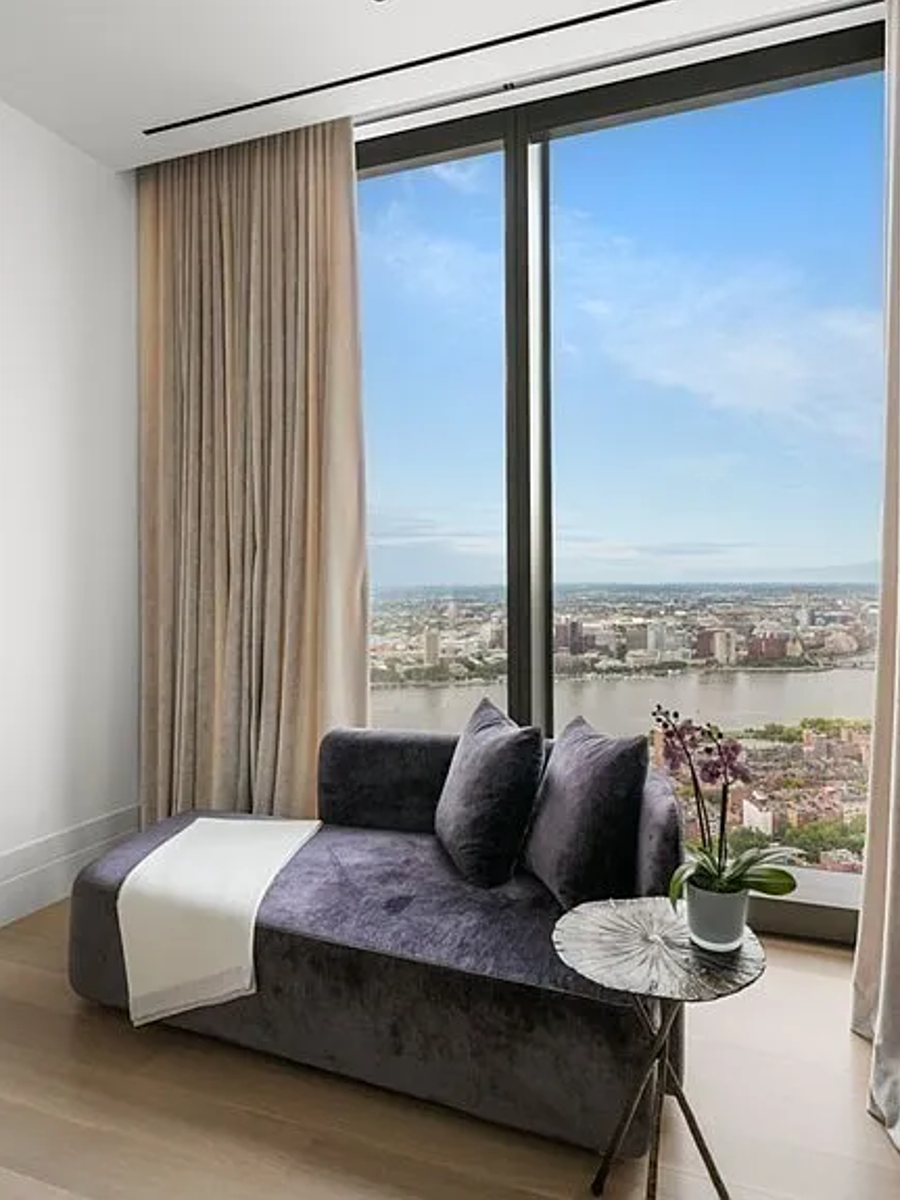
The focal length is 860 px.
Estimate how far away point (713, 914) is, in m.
1.588
